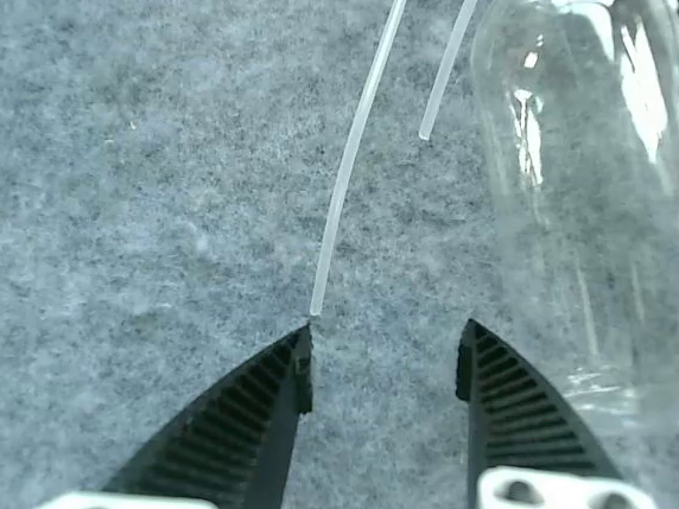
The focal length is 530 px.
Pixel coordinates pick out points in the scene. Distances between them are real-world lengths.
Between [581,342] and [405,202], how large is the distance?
55 millimetres

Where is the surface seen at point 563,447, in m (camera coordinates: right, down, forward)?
(0.035, 0.030, 0.084)

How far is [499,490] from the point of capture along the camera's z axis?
7.1 cm

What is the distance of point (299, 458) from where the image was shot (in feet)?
0.439

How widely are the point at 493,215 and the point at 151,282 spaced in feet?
0.295

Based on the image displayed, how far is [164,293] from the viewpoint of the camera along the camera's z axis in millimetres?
140

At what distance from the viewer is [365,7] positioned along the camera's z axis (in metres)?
0.143

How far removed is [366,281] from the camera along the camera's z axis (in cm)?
13.6

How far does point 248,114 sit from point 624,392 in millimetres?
117

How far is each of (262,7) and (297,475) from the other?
0.122 meters

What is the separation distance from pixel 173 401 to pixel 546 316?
0.096 m

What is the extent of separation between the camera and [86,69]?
148mm

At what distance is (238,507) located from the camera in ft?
0.251

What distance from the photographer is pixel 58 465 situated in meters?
0.138

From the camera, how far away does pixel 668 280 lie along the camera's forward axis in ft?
0.426

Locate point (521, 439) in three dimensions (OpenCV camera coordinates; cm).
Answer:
(3.0, 3.0, 8.7)

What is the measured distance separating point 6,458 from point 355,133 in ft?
0.408

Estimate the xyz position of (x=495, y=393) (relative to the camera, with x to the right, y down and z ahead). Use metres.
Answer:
(0.029, 0.026, 0.100)
